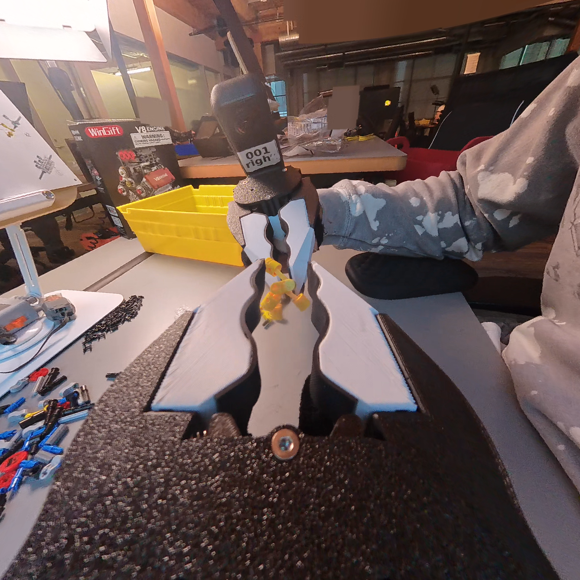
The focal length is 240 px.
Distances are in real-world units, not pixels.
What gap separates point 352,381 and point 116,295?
44.6cm

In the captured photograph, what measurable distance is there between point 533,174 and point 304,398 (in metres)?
0.33

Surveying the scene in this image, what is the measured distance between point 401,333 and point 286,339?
0.22 metres

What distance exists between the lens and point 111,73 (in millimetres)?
4104

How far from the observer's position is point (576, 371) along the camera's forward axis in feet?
0.56

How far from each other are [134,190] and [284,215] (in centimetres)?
56.4

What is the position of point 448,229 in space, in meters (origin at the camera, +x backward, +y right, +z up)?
(-0.322, 0.209, 0.081)

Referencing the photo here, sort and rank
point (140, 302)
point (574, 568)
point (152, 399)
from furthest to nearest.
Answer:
point (140, 302), point (574, 568), point (152, 399)

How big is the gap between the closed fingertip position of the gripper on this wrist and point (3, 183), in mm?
363

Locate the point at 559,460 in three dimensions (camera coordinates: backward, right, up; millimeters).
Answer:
(-163, 181, -114)

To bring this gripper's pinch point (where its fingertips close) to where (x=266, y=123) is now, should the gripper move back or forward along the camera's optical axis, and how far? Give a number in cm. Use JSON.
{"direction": "forward", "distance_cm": 6.1}

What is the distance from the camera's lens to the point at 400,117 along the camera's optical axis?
4.59 metres

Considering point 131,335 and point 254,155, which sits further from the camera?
point 131,335

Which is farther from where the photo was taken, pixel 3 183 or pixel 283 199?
pixel 3 183

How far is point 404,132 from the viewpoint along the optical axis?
4.71 m

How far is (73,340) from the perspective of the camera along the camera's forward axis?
315mm

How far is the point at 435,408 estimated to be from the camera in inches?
2.49

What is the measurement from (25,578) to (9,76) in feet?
16.52

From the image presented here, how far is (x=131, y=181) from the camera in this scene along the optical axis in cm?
59.0

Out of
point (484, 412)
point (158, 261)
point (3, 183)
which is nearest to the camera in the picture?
point (484, 412)

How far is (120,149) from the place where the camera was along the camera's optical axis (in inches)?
21.78

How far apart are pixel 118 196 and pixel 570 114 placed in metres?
0.76

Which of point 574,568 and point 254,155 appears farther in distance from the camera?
point 254,155

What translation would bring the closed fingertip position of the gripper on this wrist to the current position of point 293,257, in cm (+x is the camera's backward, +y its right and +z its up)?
(-4.0, 0.2, 1.1)

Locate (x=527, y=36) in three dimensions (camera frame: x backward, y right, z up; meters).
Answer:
(-4.491, 4.379, 4.675)

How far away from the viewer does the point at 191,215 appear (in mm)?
416

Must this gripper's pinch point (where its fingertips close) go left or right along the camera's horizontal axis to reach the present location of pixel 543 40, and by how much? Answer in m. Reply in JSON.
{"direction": "right", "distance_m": 4.538}
